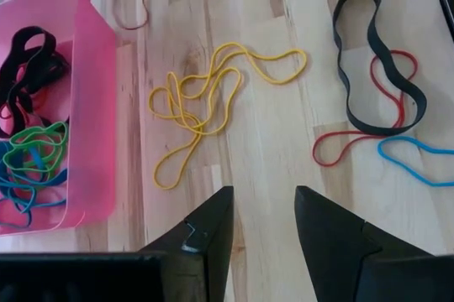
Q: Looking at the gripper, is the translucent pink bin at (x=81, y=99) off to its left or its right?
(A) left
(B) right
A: A
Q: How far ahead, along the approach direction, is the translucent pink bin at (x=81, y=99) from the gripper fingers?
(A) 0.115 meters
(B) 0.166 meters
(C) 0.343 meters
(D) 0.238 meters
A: B
